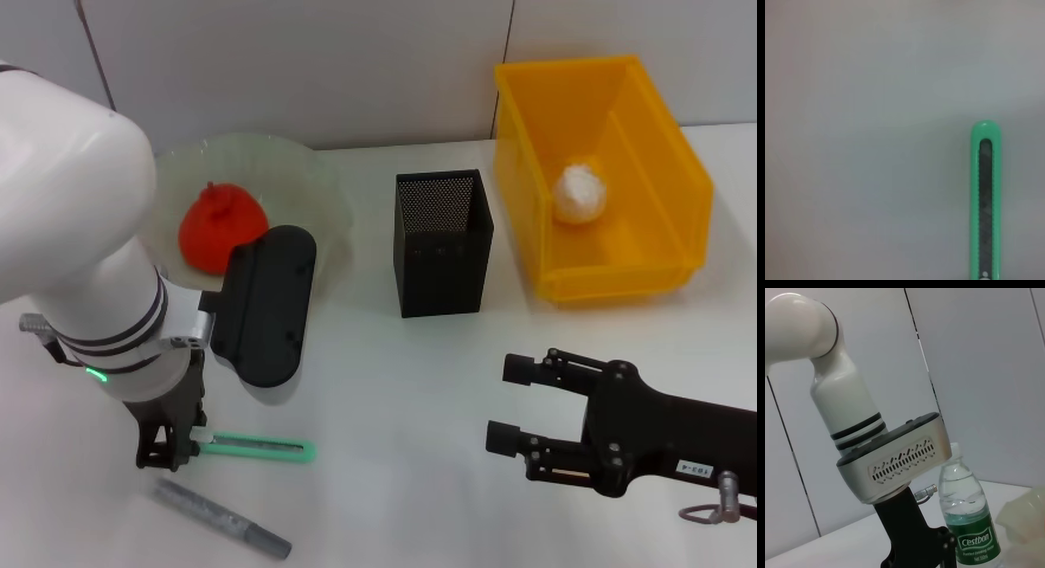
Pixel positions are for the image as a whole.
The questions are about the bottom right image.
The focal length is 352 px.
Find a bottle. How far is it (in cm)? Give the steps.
Position in the image: (967, 527)
Endpoints: (941, 511), (985, 497)
Size in the image = sqrt((985 - 941)^2 + (511 - 497)^2) = 46 px
Actual size ≈ 5.8 cm
Depth = focal length * actual size / size in the image = 352 * 5.8 / 46 = 44.4 cm
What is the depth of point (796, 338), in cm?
32.2
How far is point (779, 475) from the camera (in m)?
0.827
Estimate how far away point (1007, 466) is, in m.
0.801
